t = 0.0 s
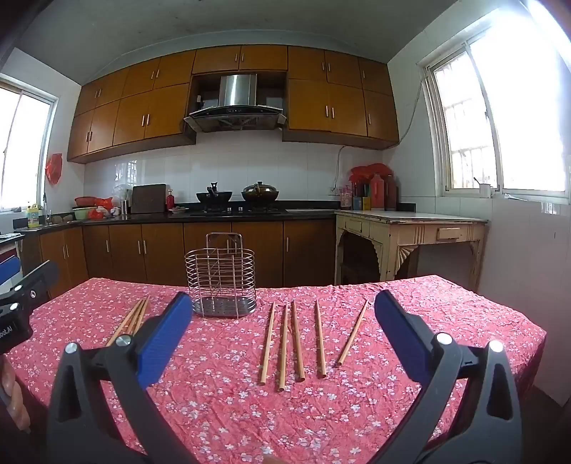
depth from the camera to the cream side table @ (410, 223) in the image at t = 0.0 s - 83.5 cm
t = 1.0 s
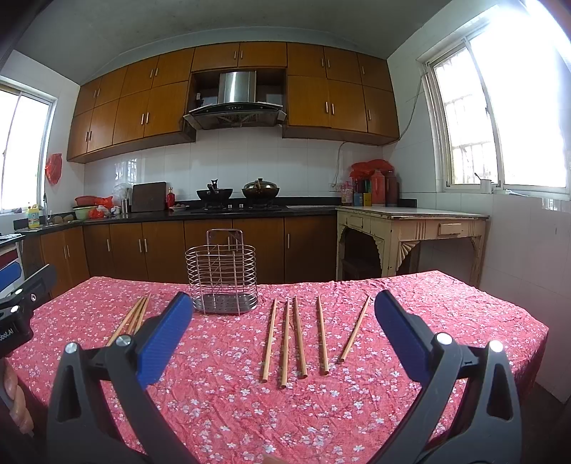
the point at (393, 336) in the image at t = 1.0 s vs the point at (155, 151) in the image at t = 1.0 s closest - The point at (393, 336) in the image at t = 1.0 s
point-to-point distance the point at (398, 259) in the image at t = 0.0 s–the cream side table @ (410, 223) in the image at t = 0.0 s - 16.6 cm
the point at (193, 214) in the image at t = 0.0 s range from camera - 161.9 cm
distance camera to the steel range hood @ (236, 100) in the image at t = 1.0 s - 163.3 cm
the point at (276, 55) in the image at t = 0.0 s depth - 156.2 cm
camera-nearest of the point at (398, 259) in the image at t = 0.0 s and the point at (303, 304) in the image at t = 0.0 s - The point at (303, 304) in the image at t = 0.0 s
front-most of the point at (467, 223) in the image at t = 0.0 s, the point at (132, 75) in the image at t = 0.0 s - The point at (467, 223) in the image at t = 0.0 s
